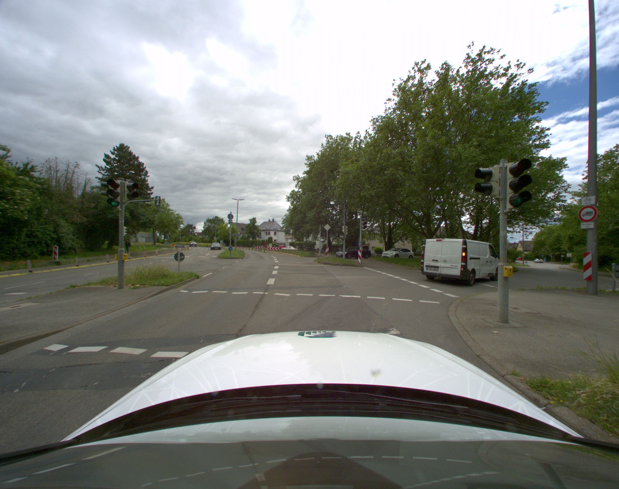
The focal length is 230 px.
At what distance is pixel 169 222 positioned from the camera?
61.8 meters

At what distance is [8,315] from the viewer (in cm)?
492

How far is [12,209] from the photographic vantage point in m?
14.3

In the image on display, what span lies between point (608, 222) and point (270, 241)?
67266 millimetres

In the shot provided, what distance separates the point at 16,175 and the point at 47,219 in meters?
6.41

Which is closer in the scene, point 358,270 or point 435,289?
point 435,289

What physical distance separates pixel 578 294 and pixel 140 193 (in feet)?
141

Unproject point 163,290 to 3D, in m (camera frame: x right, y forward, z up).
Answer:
(-4.88, 7.53, -1.52)

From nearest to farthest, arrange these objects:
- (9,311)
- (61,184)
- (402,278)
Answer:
(9,311) → (402,278) → (61,184)

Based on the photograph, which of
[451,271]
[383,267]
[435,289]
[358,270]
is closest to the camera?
[435,289]

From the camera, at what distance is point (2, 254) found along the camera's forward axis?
606 inches

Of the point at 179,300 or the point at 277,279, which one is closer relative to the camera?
the point at 179,300

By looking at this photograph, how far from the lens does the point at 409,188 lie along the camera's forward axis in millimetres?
15582

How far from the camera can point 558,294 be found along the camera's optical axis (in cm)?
759

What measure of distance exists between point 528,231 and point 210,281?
41.1 meters

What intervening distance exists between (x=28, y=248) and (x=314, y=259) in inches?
885

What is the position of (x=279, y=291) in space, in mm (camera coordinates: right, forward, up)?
(-1104, 7381, -1523)

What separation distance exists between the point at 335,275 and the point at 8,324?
943cm

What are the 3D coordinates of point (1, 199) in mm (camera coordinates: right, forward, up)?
(-19589, 14523, 2682)

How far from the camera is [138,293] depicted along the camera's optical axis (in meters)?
6.98

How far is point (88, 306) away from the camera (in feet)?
18.6

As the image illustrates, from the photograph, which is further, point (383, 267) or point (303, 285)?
point (383, 267)

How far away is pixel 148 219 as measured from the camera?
1171 inches
